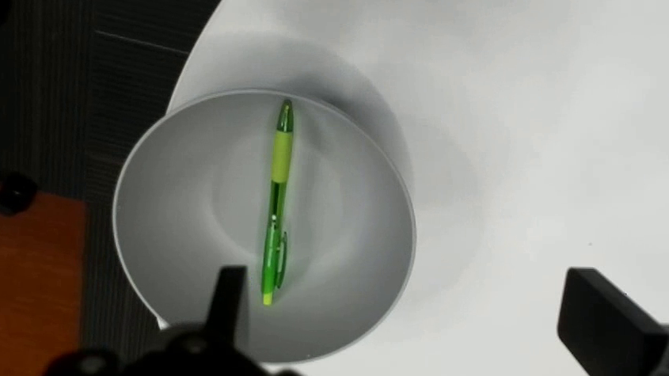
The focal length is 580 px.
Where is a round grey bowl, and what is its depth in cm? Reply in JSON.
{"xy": [195, 175], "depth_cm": 37.1}
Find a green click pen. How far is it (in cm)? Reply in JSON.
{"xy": [276, 238], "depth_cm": 37.7}
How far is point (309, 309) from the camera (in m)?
0.384
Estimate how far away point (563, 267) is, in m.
0.386
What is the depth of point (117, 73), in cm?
112.3
